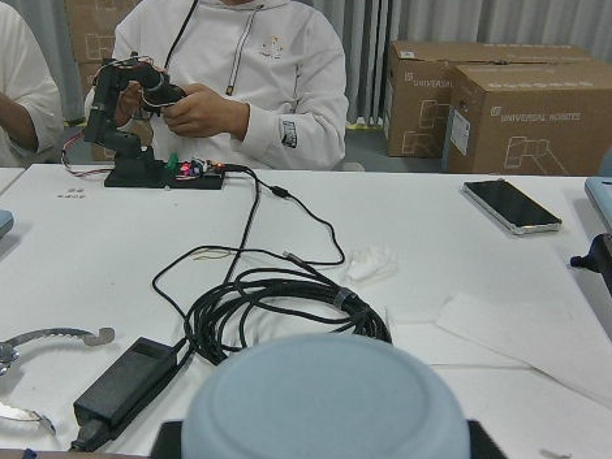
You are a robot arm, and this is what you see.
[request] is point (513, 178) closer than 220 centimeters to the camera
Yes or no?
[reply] yes
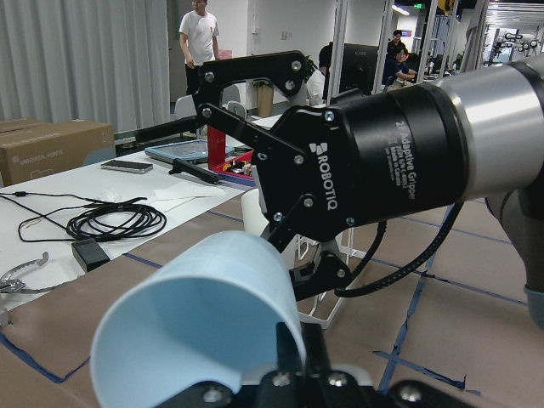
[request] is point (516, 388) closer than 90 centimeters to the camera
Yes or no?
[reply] yes
